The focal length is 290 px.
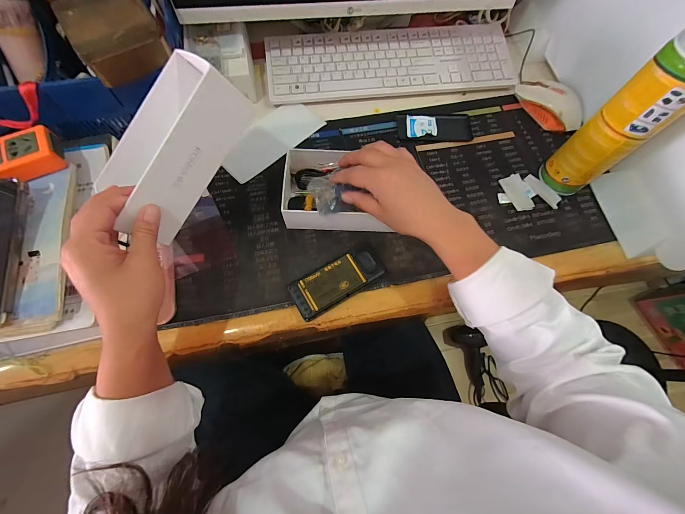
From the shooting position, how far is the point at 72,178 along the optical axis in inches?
14.69

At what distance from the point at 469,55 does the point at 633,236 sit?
39.1cm

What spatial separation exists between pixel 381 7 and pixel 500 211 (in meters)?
0.36

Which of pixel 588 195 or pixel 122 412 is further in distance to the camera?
pixel 588 195

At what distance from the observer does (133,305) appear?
24.3 cm

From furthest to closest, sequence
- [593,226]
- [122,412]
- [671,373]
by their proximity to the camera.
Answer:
[671,373] > [593,226] > [122,412]

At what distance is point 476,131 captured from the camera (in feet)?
1.59

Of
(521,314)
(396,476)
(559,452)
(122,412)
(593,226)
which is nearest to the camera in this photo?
(559,452)

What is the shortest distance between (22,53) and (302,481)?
1.969 feet

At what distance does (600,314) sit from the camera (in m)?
1.25

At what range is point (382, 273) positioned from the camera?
380 millimetres

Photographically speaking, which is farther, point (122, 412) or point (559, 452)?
point (122, 412)

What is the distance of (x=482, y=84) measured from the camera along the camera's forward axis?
50.5 centimetres

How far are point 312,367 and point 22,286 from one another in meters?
0.48

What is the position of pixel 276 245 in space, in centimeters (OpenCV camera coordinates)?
(-9.1, -1.5, 40.3)

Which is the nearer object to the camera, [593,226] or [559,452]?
[559,452]

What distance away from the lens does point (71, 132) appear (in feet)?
1.38

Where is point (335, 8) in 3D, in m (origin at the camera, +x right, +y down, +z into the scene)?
(-0.010, -0.371, 0.435)

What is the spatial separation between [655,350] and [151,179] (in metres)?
1.66

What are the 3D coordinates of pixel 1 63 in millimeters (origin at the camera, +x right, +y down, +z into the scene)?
(-442, -251, 377)

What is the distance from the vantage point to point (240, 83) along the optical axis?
0.46 metres

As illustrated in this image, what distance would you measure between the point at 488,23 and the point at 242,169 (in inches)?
20.80

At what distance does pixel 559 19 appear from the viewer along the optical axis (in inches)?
19.76
